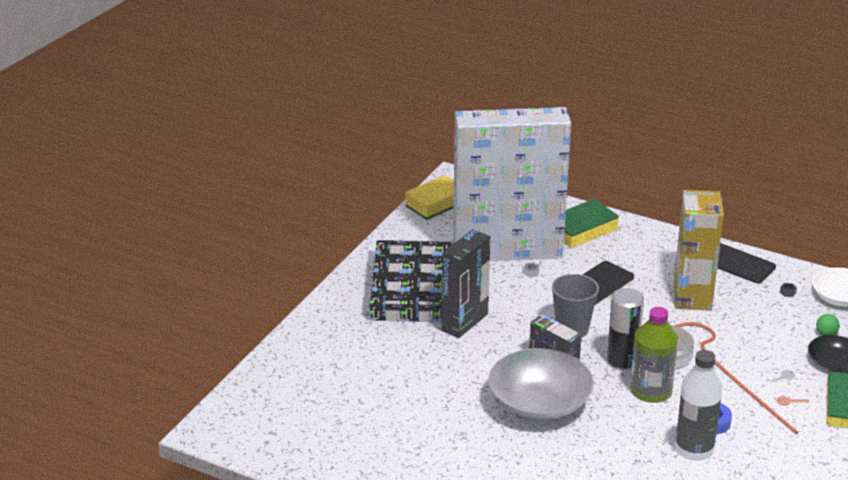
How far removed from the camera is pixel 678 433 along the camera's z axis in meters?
2.669

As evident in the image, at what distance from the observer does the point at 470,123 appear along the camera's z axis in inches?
117.05

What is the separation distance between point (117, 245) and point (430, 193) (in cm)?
128.8

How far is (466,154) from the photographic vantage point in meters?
2.994

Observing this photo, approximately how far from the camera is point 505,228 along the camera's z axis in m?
3.086

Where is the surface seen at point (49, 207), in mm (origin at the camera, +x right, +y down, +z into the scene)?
(-959, -83, 4423)

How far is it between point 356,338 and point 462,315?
0.606 feet

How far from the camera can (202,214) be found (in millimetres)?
4399

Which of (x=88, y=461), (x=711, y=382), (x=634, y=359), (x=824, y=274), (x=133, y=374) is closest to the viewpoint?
(x=711, y=382)

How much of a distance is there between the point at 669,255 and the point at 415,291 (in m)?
0.494

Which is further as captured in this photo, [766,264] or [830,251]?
[830,251]

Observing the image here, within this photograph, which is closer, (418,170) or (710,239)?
(710,239)

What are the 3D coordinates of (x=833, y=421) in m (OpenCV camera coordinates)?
(0.648, 0.287, 2.734)

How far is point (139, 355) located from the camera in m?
3.907

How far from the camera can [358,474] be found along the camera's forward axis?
8.665ft

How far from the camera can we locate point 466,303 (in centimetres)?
290.8

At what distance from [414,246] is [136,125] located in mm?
1882

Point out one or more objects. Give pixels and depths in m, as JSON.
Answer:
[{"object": "sponge", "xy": [588, 222], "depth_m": 3.176}, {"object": "box", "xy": [698, 250], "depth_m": 2.933}]
